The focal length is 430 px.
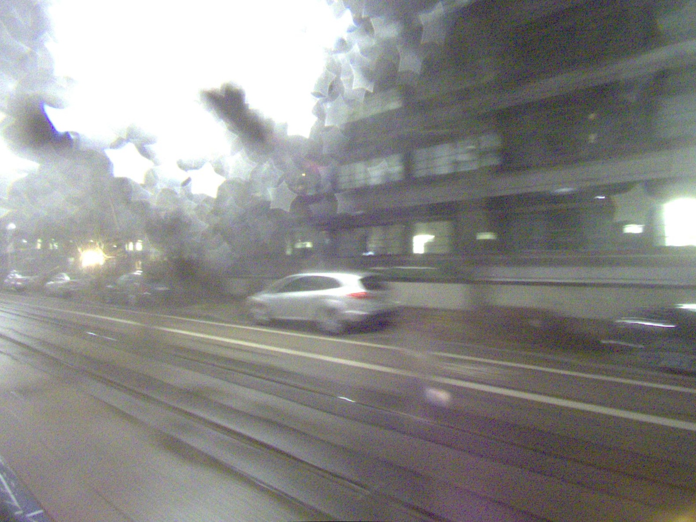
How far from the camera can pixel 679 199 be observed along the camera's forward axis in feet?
55.8

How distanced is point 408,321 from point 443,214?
11.7 metres

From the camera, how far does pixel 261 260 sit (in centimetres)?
3208

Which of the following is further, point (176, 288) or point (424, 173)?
point (424, 173)

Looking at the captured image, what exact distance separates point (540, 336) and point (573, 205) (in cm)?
1269

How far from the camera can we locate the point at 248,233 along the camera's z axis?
108 ft

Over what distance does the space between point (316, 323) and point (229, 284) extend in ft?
40.0

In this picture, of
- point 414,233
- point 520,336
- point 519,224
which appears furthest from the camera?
point 414,233

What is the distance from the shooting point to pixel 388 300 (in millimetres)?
10560

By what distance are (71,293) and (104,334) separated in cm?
1709

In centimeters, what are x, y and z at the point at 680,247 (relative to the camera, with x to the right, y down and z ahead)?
(1222, -47, 1606)

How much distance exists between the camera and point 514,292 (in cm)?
1251

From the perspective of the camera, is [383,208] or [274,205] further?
[274,205]

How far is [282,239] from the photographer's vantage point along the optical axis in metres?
33.0

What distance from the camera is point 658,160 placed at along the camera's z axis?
1755cm

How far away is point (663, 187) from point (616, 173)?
1761 millimetres

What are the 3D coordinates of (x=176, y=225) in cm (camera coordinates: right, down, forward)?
(-1715, -349, 4326)

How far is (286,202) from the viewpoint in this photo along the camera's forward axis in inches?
1199

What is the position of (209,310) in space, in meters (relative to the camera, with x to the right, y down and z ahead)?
(-4.80, 1.67, 15.04)

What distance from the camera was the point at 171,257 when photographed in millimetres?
44380

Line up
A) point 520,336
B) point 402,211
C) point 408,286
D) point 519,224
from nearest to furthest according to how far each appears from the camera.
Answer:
point 520,336, point 408,286, point 519,224, point 402,211

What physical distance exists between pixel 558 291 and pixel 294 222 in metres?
21.9

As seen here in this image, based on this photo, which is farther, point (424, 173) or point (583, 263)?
point (424, 173)
